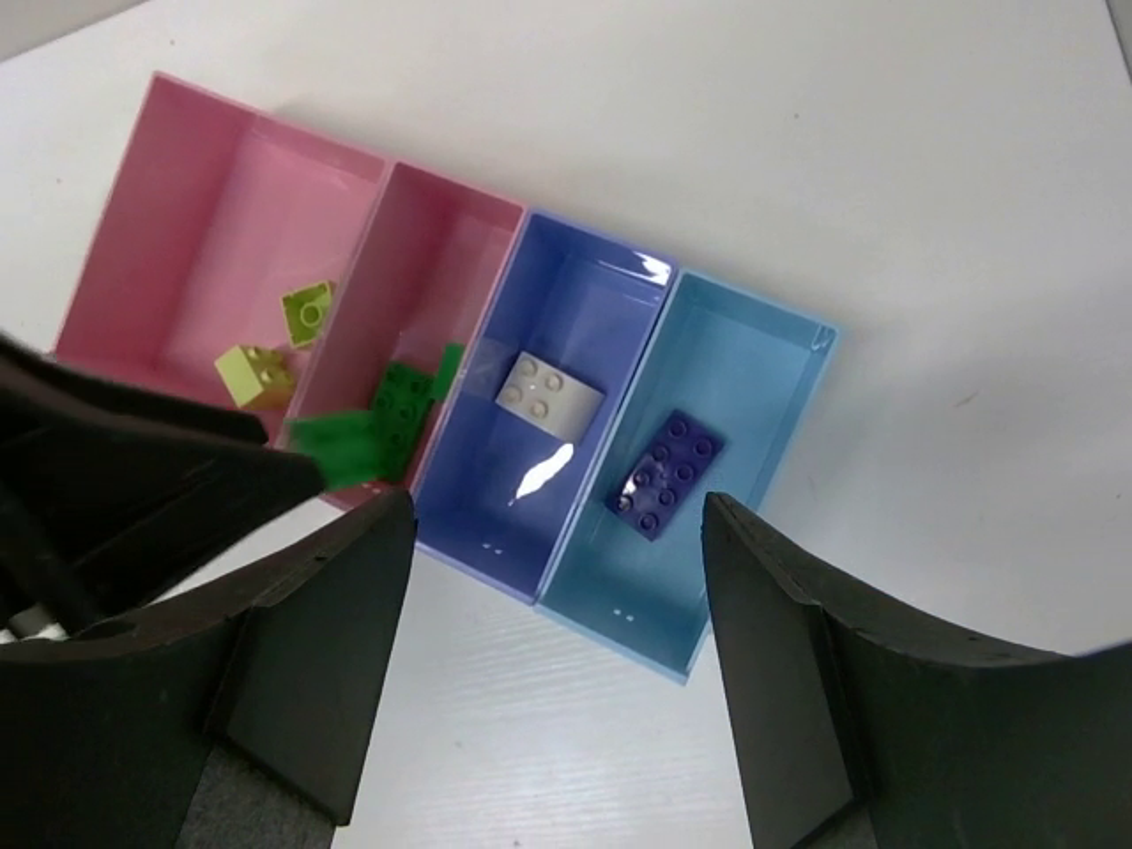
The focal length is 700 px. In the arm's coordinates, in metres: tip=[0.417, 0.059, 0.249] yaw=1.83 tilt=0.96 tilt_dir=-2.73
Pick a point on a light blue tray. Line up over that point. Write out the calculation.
Light blue tray: at (733, 358)
Going straight down, the gripper lands at: (666, 484)
Gap right in the image ~ 0.034 m
Gap up in the image ~ 0.066 m
Image right, in the arm's axes = (cos(yaw), sin(yaw)) = (cos(1.83), sin(1.83)) = (-0.256, 0.967)
Image up, in the arm's axes = (-sin(yaw), cos(yaw)) = (-0.967, -0.256)
Move = gap right * image right + gap up * image up = 0.034 * (-0.256, 0.967) + 0.066 * (-0.967, -0.256) = (-0.073, 0.016) m
New position = tip + move = (0.417, 0.059) + (-0.073, 0.016) = (0.344, 0.075) m
Length of the move = sqrt((-0.073)**2 + 0.016**2) = 0.075 m
Already lined up (within 0.02 m)? 0.075 >= 0.02, so no
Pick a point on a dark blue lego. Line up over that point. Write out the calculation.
Dark blue lego: at (681, 450)
Going straight down, the gripper lands at: (666, 484)
Gap right in the image ~ 0.008 m
Gap up in the image ~ 0.019 m
Image right, in the arm's axes = (cos(yaw), sin(yaw)) = (cos(1.83), sin(1.83)) = (-0.256, 0.967)
Image up, in the arm's axes = (-sin(yaw), cos(yaw)) = (-0.967, -0.256)
Move = gap right * image right + gap up * image up = 0.008 * (-0.256, 0.967) + 0.019 * (-0.967, -0.256) = (-0.020, 0.003) m
New position = tip + move = (0.417, 0.059) + (-0.020, 0.003) = (0.397, 0.062) m
Length of the move = sqrt((-0.020)**2 + 0.003**2) = 0.02022 m
Already lined up (within 0.02 m)? 0.02022 >= 0.02, so no
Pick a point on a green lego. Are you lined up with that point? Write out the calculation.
Green lego: at (340, 441)
Going straight down, the gripper lands at: (666, 484)
Gap right in the image ~ -0.116 m
Gap up in the image ~ 0.019 m
Image right, in the arm's axes = (cos(yaw), sin(yaw)) = (cos(1.83), sin(1.83)) = (-0.256, 0.967)
Image up, in the arm's axes = (-sin(yaw), cos(yaw)) = (-0.967, -0.256)
Move = gap right * image right + gap up * image up = -0.116 * (-0.256, 0.967) + 0.019 * (-0.967, -0.256) = (0.011, -0.117) m
New position = tip + move = (0.417, 0.059) + (0.011, -0.117) = (0.428, -0.058) m
Length of the move = sqrt(0.011**2 + (-0.117)**2) = 0.118 m
Lined up (within 0.02 m)? 0.118 >= 0.02, so no
